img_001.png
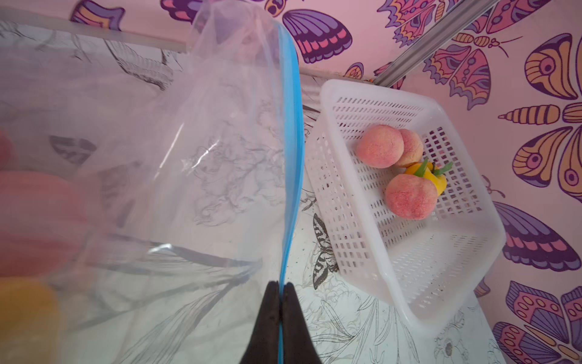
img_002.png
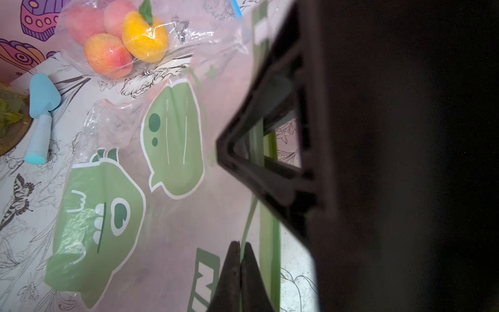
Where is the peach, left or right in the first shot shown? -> Right
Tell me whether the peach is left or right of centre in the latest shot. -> Left
